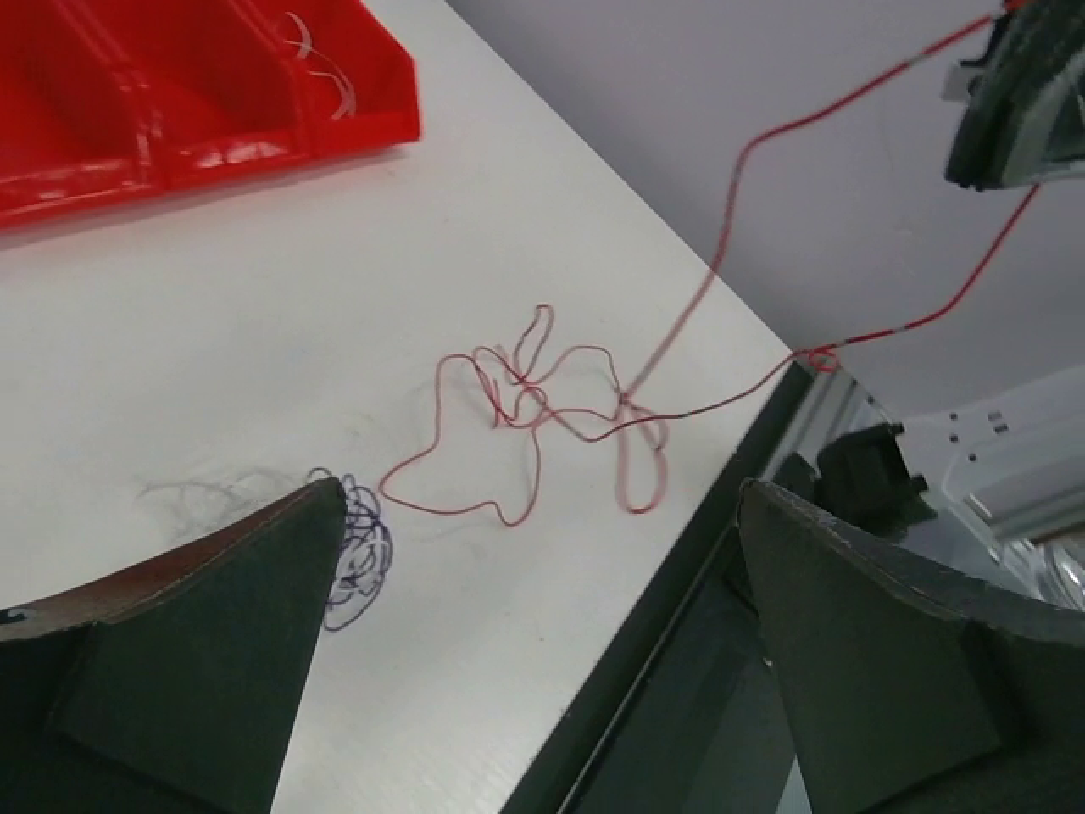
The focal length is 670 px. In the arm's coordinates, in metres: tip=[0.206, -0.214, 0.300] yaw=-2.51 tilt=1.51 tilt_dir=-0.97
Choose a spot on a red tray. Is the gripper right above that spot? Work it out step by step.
Red tray: at (133, 100)
Spot straight below the gripper: (287, 721)
Offset right in the image ≈ -0.184 m
Offset up in the image ≈ 0.333 m
Image right, in the arm's axes = (cos(yaw), sin(yaw)) = (cos(-2.51), sin(-2.51)) = (-0.807, -0.590)
Image up, in the arm's axes = (-sin(yaw), cos(yaw)) = (0.590, -0.807)
Move = offset right · image right + offset up · image up = -0.184 · (-0.807, -0.590) + 0.333 · (0.590, -0.807) = (0.345, -0.160) m
Goal = tip + move = (0.206, -0.214) + (0.345, -0.160) = (0.551, -0.374) m
Length of the move = √(0.345² + (-0.160)²) = 0.380 m
Lined up (within 0.02 m)? 0.380 ≥ 0.02, so no
